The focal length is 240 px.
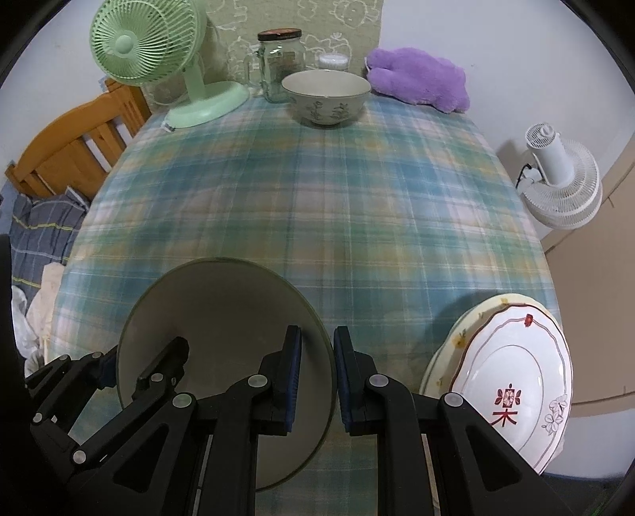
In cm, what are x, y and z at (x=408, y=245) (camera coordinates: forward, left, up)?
(23.7, -9.5, 2.7)

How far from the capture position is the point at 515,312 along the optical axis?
15.4cm

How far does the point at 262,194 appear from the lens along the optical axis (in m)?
0.261

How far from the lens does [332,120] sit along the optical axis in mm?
291

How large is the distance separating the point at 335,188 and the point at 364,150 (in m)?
0.088

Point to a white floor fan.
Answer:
[560, 179]

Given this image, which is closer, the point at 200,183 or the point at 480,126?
the point at 200,183

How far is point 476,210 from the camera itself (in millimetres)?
262

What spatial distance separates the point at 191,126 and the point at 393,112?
0.361 meters

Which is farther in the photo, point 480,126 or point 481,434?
point 480,126

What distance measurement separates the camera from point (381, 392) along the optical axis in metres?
0.070

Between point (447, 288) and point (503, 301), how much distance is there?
6.1 centimetres

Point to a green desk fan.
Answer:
(159, 60)

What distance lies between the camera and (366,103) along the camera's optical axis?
364mm

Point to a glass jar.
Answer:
(282,62)

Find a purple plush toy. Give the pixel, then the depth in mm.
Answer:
(417, 77), 323 mm

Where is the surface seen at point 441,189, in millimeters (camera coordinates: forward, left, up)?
(273, -162, 105)

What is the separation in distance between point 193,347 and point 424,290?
0.660ft

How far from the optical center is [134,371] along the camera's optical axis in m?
0.107

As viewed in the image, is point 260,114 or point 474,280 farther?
point 260,114

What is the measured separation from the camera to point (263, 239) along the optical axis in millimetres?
237
